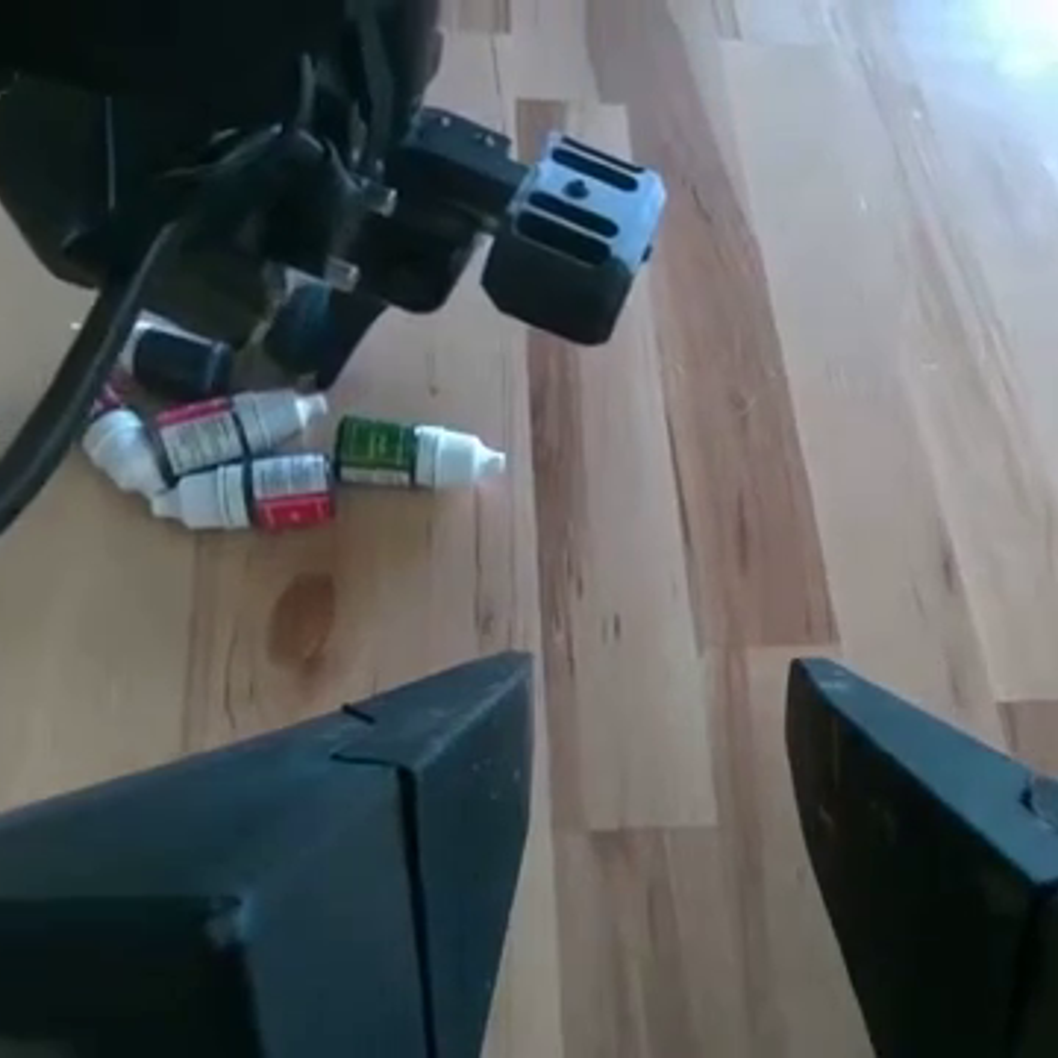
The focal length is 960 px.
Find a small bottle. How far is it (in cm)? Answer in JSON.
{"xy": [404, 456], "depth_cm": 27.8}
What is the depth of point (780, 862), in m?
0.253
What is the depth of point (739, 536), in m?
0.298
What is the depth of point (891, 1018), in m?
0.080
